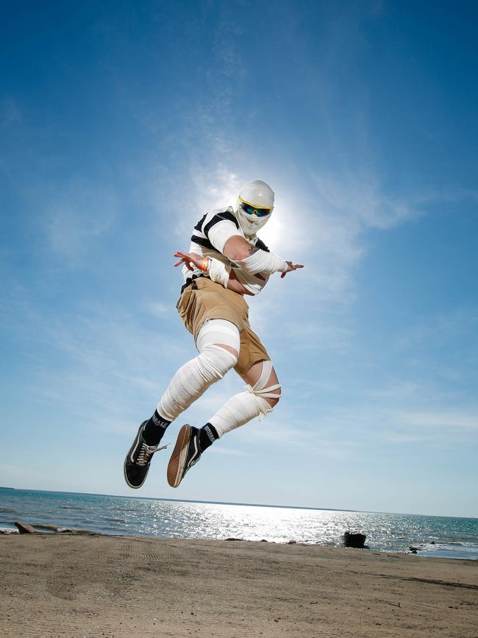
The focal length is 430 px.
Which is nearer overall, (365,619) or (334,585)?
(365,619)

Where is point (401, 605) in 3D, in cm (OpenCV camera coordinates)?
(193, 340, 512)

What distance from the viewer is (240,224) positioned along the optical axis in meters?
3.22

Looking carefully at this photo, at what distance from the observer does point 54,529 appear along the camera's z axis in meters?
18.4

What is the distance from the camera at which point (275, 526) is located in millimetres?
67438

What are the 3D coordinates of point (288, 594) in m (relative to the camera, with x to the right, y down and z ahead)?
(0.62, 3.43, 5.38)

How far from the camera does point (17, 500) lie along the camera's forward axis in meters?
66.8

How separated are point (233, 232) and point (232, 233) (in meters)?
0.02

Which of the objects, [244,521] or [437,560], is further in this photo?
[244,521]

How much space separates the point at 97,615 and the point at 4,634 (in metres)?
0.97

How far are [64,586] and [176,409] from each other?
380cm

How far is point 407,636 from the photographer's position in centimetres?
379

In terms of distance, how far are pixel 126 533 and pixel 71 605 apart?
22.5m

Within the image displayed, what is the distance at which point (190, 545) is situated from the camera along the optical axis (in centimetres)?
969

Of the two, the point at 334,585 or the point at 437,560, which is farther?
the point at 437,560

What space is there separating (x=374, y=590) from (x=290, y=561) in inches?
107

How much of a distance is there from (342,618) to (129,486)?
2.92 m

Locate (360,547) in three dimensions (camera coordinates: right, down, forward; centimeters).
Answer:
(620, 1162, 2203)

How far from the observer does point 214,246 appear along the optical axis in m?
2.97

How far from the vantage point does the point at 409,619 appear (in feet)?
14.5

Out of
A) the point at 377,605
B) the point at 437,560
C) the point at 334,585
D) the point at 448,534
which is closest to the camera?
the point at 377,605

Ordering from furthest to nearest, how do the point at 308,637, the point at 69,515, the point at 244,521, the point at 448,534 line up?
the point at 244,521
the point at 448,534
the point at 69,515
the point at 308,637

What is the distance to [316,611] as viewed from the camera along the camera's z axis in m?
4.57
